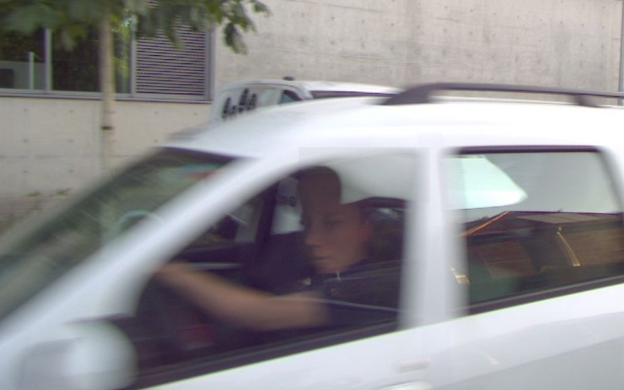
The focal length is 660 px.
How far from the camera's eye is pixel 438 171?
79.1 inches

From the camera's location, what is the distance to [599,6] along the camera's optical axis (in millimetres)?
14650

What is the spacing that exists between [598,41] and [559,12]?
1.31m

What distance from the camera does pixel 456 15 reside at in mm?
13272

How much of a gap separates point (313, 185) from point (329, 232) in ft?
3.90

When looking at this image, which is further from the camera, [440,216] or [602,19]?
[602,19]

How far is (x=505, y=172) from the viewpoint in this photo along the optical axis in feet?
7.07

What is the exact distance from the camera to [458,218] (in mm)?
2337

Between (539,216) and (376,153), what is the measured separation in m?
0.55

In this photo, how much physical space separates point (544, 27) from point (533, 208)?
1347 cm

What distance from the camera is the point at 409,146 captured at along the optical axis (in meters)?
2.03

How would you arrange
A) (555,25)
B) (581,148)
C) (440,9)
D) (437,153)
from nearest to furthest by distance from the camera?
(437,153)
(581,148)
(440,9)
(555,25)

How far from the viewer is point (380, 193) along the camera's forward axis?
1.82m

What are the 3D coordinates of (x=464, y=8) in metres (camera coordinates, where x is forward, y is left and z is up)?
(13.36, -3.19, 3.74)

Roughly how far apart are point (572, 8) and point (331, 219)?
13.3 metres

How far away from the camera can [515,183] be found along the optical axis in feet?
6.86

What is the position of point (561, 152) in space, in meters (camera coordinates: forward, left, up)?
(2.16, -0.85, 0.13)

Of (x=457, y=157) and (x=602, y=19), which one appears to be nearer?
(x=457, y=157)

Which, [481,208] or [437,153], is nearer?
[437,153]

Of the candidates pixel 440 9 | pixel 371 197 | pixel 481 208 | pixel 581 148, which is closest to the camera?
pixel 371 197

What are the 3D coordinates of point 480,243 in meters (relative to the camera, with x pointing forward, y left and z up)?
(3.23, -0.84, -0.23)

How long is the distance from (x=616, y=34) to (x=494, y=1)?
134 inches

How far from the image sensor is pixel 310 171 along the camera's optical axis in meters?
2.21
